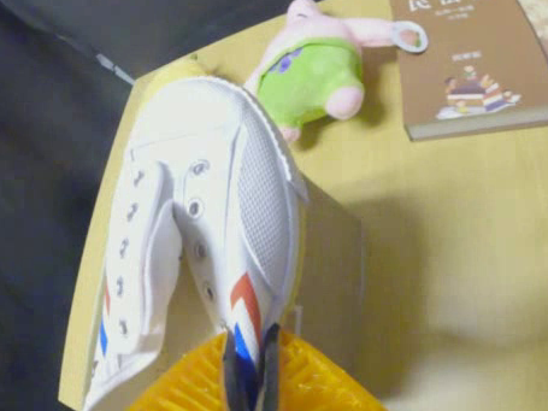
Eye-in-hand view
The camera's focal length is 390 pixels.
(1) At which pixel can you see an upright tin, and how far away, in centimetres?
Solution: There isn't an upright tin in this view.
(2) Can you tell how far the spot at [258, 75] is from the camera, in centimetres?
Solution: It's 44.7 centimetres away.
